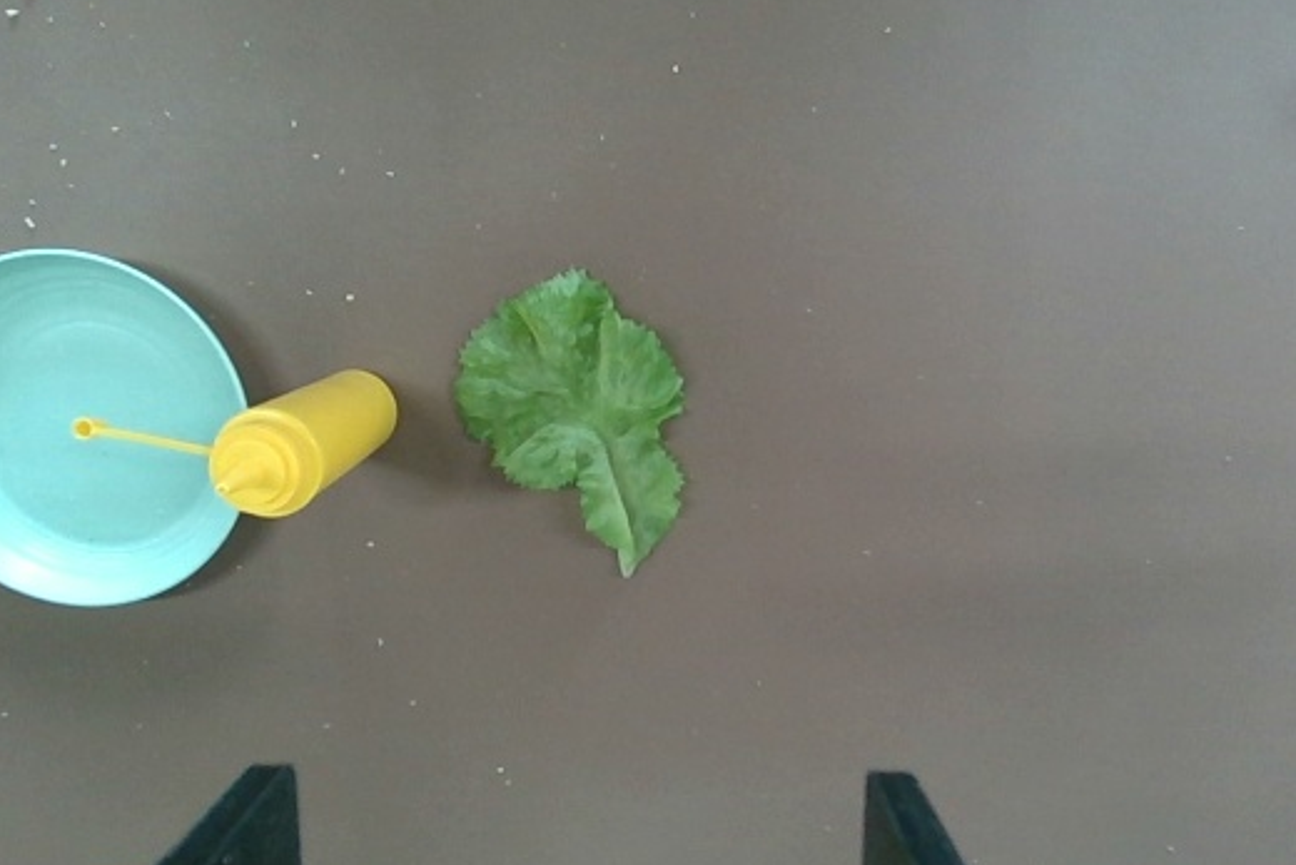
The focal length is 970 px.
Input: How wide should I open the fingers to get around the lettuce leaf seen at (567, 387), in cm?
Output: 14.9 centimeters
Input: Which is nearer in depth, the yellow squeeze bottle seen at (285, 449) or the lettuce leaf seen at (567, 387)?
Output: the yellow squeeze bottle
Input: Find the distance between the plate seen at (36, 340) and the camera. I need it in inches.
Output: 21.0 inches
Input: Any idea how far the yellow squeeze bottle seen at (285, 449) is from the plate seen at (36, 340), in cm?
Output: 24.1 centimeters
